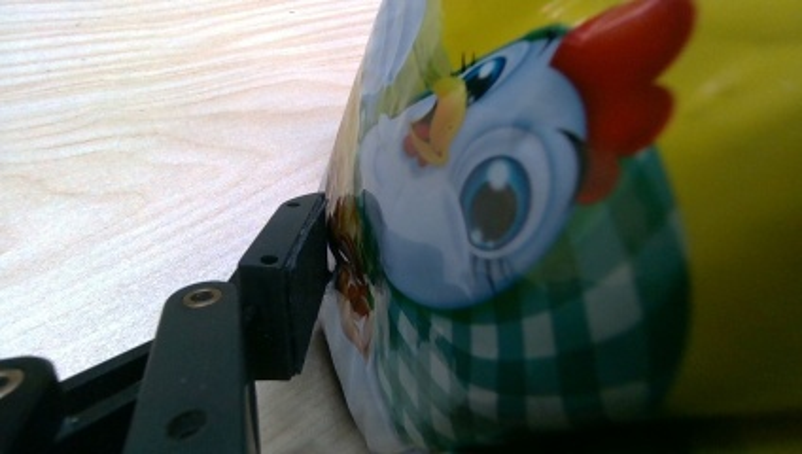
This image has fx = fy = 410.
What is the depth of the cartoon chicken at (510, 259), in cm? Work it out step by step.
Real size ≈ 5.1 cm
Opposite edges: (506, 430), (516, 40)
Apparent size = √((516 − 506)² + (430 − 40)²) = 390 px
Distance from the camera = focal length × real size / apparent size = 410 × 5.1 / 390 = 5.4 cm
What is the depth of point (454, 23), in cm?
5.9
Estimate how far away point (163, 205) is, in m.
0.120
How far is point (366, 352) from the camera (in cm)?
8.4
